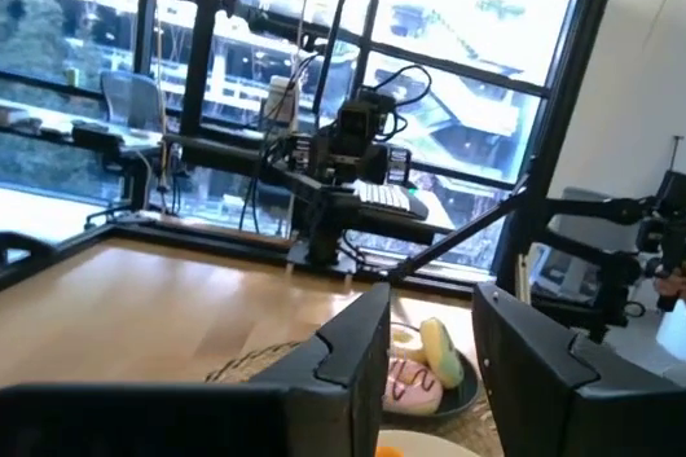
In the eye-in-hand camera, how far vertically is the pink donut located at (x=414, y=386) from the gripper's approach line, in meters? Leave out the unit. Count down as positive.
0.246
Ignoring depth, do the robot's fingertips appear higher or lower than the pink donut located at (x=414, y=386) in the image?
higher
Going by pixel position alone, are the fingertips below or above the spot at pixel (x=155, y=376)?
above
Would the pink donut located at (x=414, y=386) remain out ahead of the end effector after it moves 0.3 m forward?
nope
